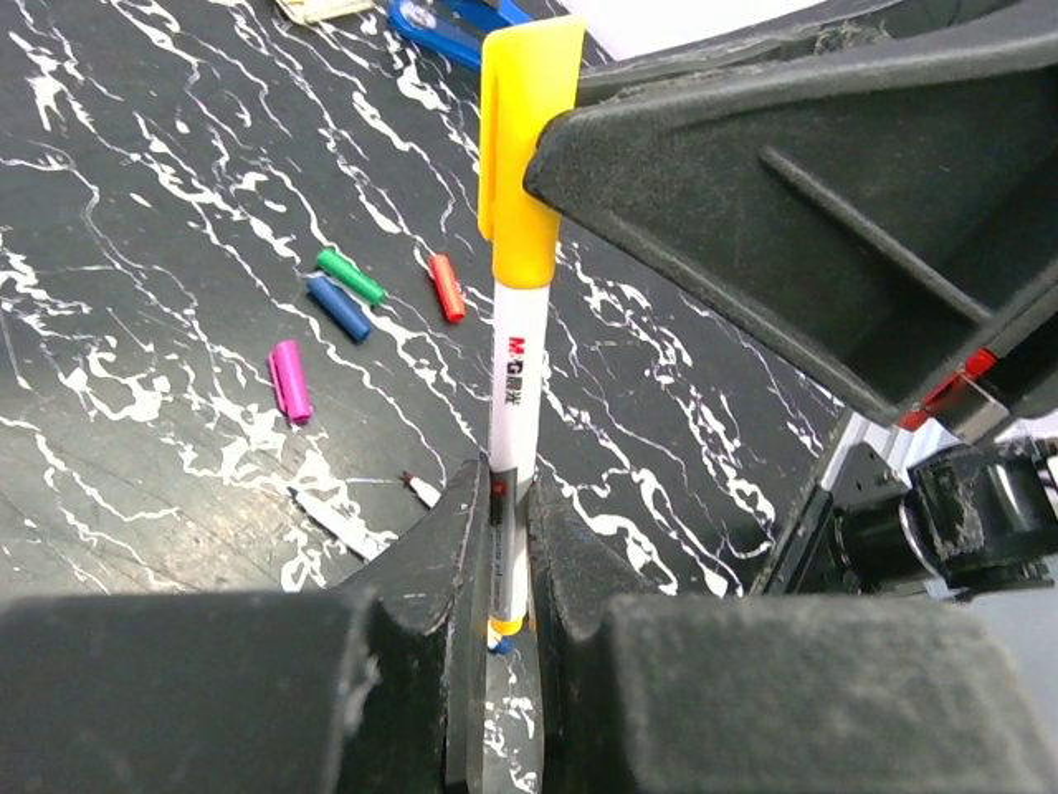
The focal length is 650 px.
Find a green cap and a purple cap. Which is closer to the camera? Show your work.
Green cap: at (328, 260), depth ≈ 36.6 cm
Purple cap: at (285, 363), depth ≈ 32.8 cm
Depths: 32.8 < 36.6
Closer: purple cap
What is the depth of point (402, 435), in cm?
35.3
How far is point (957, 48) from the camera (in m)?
0.091
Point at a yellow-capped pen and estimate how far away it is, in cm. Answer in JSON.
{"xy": [531, 62], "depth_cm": 9.1}
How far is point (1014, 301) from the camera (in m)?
0.106
